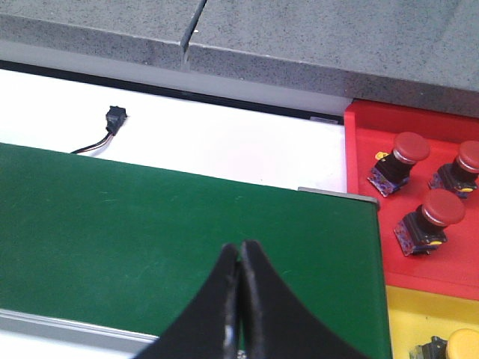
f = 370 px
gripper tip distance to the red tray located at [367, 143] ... 41.8 cm
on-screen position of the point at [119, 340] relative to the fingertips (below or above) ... below
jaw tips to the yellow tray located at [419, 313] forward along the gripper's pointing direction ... 18.9 cm
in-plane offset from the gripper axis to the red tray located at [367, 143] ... 16.7 cm to the right; 6.7 cm down
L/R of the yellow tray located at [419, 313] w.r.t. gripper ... right
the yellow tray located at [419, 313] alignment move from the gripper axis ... 17.0 cm to the right; 18.2 cm down
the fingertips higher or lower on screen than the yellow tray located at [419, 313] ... higher
